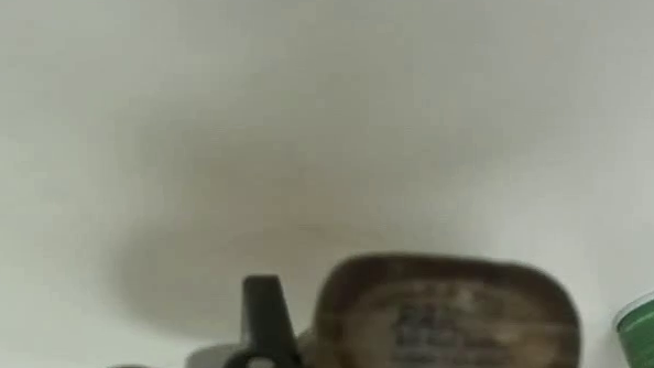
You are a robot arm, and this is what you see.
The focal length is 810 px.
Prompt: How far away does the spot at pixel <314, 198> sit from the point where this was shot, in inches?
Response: Close to 12.0 in.

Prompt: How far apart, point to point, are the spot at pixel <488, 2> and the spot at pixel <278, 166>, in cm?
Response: Around 8.7 cm, point to point.

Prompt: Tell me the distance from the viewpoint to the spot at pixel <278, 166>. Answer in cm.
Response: Its depth is about 28.6 cm.

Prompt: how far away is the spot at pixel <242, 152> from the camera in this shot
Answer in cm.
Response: I'd estimate 27.7 cm.

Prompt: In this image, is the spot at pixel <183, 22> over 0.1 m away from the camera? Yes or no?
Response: Yes.

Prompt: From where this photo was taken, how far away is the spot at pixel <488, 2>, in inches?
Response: Roughly 9.6 in from the viewpoint.

